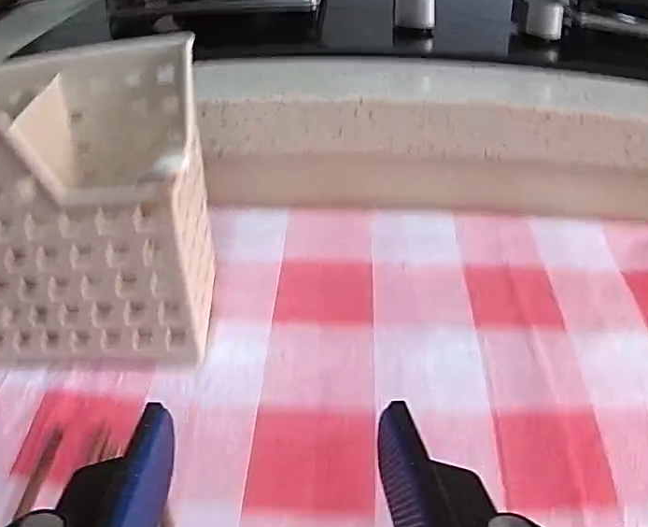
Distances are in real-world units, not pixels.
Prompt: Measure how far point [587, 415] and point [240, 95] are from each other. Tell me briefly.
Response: Estimated: 262 mm.

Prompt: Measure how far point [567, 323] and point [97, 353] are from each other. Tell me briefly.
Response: Estimated: 260 mm.

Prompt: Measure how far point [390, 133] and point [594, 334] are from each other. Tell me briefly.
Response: Estimated: 169 mm.

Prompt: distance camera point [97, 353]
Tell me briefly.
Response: That's 278 mm.

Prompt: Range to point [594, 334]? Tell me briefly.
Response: 305 mm or so.

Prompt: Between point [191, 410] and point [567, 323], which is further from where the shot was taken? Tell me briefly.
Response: Point [567, 323], I'd say.

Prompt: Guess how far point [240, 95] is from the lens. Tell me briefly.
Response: About 332 mm from the camera.

